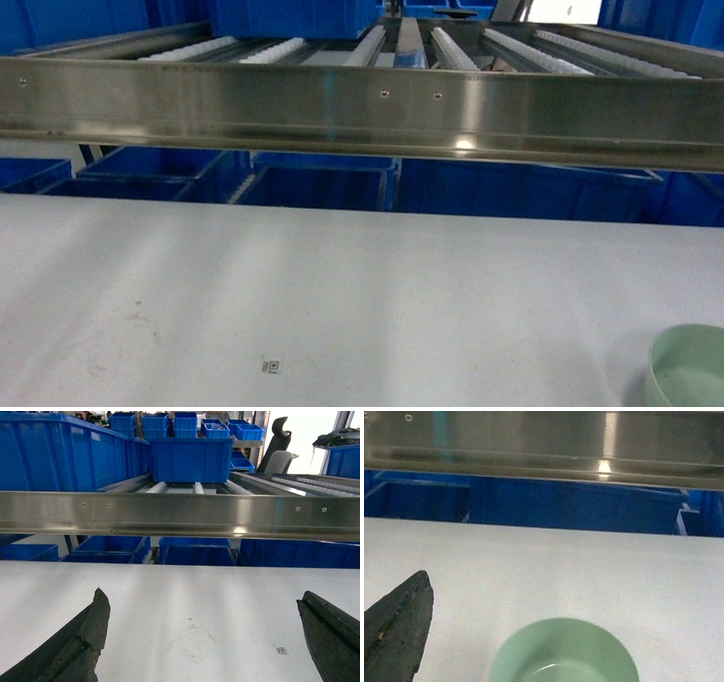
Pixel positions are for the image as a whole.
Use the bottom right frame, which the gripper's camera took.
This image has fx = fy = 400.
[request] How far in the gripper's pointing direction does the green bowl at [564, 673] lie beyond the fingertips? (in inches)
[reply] 6.1 inches
